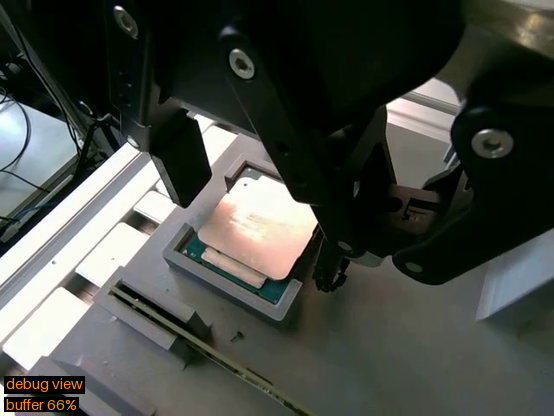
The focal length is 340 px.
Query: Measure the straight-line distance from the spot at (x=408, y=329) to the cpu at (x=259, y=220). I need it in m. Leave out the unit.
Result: 0.074
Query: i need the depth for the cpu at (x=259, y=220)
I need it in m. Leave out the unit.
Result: 0.146
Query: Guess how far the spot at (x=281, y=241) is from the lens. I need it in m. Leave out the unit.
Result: 0.140
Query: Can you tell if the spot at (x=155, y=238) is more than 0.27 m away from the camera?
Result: No.
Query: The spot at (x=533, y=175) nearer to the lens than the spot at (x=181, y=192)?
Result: Yes.
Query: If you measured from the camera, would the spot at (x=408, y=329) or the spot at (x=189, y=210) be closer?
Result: spot at (x=408, y=329)
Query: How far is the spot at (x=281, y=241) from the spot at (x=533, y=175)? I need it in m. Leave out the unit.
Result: 0.092
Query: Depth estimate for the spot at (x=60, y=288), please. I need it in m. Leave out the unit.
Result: 0.155
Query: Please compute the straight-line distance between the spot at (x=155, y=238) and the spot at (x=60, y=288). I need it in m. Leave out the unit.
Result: 0.047
